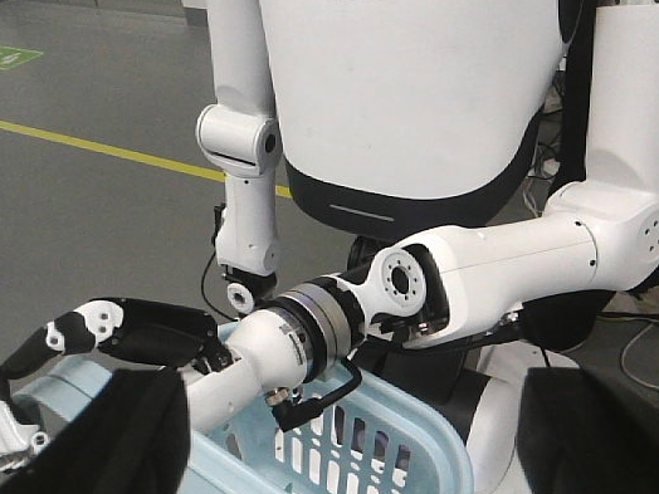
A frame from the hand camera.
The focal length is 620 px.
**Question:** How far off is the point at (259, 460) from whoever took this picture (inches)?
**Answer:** 23.7

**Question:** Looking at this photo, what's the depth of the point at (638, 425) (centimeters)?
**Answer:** 9.2

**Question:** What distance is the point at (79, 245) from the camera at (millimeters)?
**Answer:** 2239

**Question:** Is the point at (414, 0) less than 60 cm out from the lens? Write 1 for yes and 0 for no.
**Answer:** 1

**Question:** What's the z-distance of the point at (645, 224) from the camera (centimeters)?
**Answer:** 53.3

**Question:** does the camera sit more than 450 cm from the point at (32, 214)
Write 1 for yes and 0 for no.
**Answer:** 0

